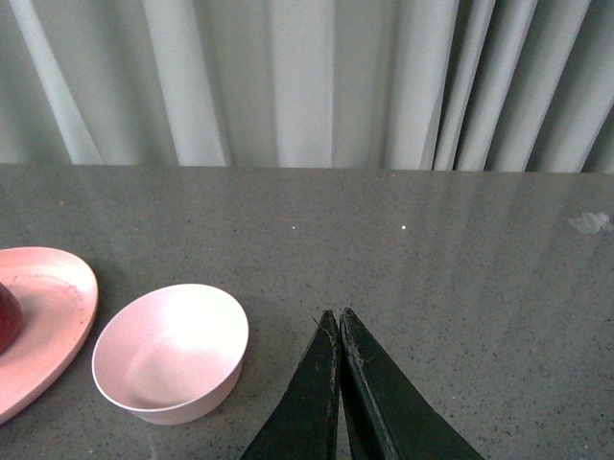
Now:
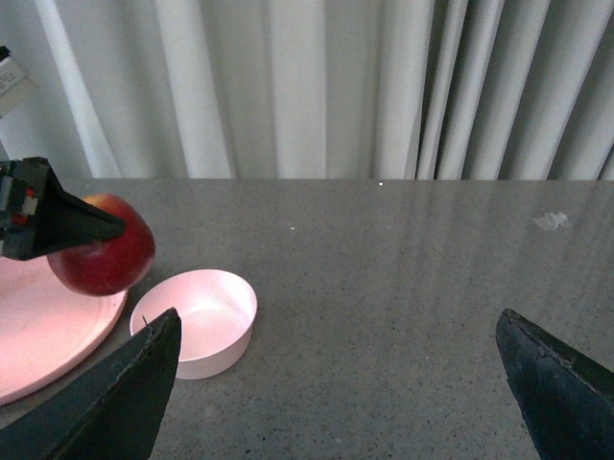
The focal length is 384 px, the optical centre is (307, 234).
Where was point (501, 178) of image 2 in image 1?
[529, 170]
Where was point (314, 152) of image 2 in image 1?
[319, 139]
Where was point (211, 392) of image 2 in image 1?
[191, 442]
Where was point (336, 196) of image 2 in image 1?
[343, 189]
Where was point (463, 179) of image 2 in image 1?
[487, 170]
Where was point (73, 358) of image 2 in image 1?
[22, 398]
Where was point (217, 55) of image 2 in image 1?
[208, 24]
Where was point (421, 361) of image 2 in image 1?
[447, 403]
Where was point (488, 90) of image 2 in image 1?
[522, 69]
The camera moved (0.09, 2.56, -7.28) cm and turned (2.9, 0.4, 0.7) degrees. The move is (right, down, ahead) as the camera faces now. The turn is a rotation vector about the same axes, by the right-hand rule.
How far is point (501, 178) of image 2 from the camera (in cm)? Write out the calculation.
Match in image 1: (529, 170)
Lens distortion: small
With the camera's turn undone = (529, 170) rotated by (-2.9, -0.4, -0.7) degrees = (523, 187)
Disparity in x = 523 - 501 = 22 px
Pixels from centre = 523 - 307 = 216 px
Depth = (focal length * move right - pixels from centre * move ahead) / disparity = (384 * 0.09 - 216 * (-7.28)) / 22 = (34.56 - (-1572.48)) / 22 = 1607.04 / 22 = 73.0 cm
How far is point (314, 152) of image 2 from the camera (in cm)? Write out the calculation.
Match in image 1: (319, 139)
Lens distortion: small
With the camera's turn undone = (319, 139) rotated by (-2.9, -0.4, -0.7) degrees = (315, 159)
Disparity in y = 159 - 152 = 7 px, too small to triangulate
Estimated depth ≈ 69.1 cm
